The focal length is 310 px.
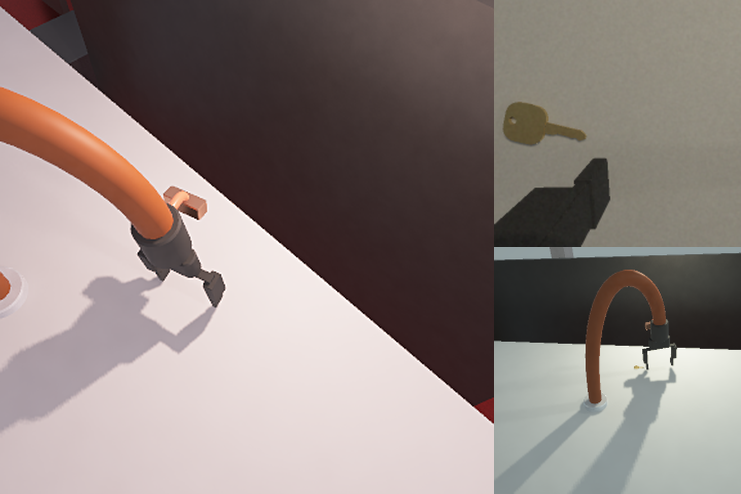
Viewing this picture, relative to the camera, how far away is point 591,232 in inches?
7.30

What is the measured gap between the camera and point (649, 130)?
17.4cm

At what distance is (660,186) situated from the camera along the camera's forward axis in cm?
17.7

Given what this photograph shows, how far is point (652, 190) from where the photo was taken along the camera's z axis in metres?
0.18

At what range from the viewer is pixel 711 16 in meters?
0.16

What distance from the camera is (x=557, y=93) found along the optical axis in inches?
7.08
